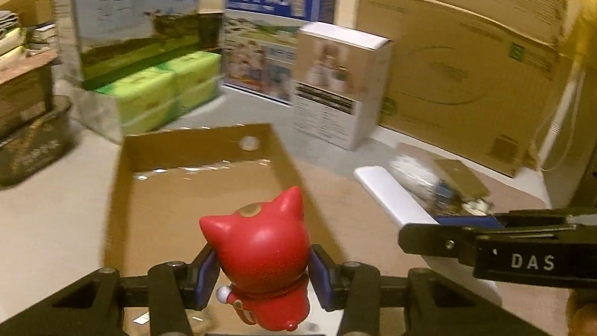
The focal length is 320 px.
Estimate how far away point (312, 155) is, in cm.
50.3
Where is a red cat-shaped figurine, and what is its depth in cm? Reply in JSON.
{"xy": [260, 244], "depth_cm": 13.0}
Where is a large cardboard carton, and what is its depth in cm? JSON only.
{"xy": [475, 24], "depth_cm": 40.0}
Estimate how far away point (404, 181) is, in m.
0.447
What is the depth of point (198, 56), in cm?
59.7
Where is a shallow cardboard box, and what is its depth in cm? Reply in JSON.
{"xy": [176, 178], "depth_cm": 43.2}
